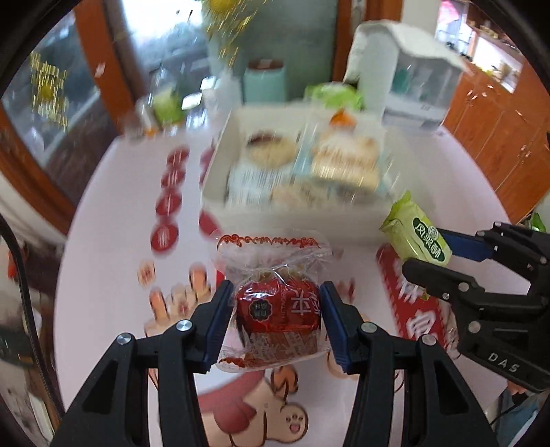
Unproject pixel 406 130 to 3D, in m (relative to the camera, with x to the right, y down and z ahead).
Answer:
(0.368, -0.285, 0.451)

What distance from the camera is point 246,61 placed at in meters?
0.429

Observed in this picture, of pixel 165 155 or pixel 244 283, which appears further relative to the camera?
pixel 165 155

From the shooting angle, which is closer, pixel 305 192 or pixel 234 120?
pixel 305 192

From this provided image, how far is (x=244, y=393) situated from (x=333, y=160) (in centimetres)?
34.3

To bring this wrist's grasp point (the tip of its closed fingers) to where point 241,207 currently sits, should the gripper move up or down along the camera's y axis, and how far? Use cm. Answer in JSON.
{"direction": "up", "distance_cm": 6.4}

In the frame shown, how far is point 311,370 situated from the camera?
0.218 meters

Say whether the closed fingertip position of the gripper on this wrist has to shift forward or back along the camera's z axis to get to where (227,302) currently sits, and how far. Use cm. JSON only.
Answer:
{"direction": "back", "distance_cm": 3.6}

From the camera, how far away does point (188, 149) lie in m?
0.427

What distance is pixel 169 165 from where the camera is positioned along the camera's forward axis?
405 mm

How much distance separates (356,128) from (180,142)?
0.400m

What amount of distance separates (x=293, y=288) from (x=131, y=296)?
0.299 meters

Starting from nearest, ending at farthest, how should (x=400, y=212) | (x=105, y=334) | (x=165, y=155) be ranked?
1. (x=400, y=212)
2. (x=105, y=334)
3. (x=165, y=155)

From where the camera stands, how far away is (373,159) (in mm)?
293

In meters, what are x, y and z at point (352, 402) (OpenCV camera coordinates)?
(0.101, 0.215, 0.190)

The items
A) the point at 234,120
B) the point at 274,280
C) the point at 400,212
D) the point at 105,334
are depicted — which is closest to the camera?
the point at 274,280

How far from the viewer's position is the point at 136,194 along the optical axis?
1.209 ft

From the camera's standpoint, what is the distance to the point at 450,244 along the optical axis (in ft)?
0.390

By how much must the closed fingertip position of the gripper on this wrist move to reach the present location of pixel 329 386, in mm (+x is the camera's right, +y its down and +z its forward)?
(69, 156, 75)

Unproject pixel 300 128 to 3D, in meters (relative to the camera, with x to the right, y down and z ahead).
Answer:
(0.055, -0.209, 0.386)

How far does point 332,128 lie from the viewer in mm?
312

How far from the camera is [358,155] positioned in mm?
293

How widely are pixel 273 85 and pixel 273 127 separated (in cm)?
13.4

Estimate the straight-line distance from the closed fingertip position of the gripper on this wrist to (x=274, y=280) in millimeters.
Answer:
36

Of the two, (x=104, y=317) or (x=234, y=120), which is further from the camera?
(x=234, y=120)

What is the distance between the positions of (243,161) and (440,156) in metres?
0.515

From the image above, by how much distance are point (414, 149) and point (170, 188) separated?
57.4 cm
